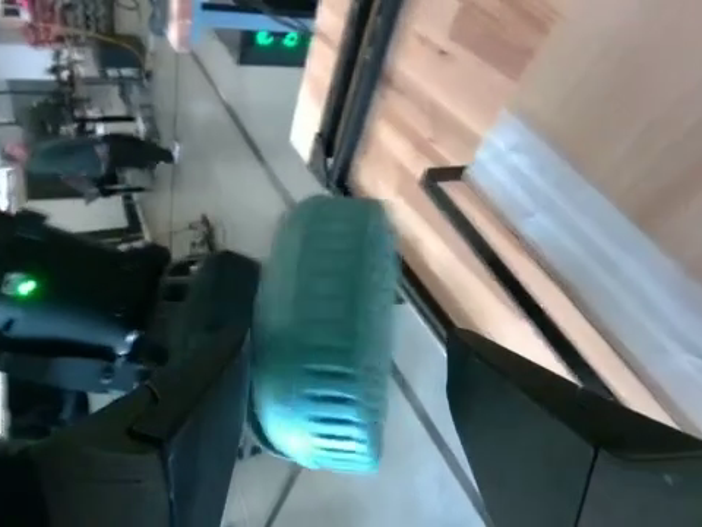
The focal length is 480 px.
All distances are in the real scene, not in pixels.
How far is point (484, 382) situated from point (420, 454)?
85.96 inches

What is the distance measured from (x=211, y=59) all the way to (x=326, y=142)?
3432 millimetres

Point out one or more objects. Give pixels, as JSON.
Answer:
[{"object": "slide", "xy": [323, 337]}]

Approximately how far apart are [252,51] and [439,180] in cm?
181.2

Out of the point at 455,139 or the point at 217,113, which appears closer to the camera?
the point at 455,139

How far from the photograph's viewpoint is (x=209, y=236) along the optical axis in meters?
4.200

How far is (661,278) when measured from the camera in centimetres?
21.7

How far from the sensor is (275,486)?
3737 mm

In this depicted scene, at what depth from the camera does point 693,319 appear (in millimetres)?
209

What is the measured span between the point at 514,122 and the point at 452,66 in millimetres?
255

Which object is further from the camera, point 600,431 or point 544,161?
point 544,161

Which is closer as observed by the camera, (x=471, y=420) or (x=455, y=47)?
(x=471, y=420)

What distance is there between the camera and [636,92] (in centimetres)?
21.4

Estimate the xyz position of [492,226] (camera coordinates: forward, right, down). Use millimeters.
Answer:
(284, 81, -22)

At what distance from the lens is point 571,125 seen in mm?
241

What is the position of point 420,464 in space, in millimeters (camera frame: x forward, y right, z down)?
(2096, 300, 883)

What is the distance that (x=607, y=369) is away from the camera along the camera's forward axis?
0.242 meters

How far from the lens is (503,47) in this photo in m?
0.438
